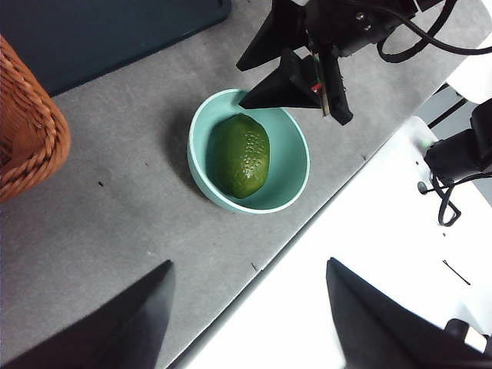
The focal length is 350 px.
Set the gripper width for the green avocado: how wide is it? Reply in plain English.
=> The true width of the green avocado is 0.060 meters.
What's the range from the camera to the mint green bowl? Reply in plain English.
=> The distance from the camera to the mint green bowl is 0.345 meters.
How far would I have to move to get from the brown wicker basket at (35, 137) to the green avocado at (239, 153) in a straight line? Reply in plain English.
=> As the crow flies, the brown wicker basket at (35, 137) to the green avocado at (239, 153) is 0.159 meters.
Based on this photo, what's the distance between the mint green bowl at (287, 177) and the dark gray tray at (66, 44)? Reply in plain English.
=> As the crow flies, the mint green bowl at (287, 177) to the dark gray tray at (66, 44) is 0.238 meters.
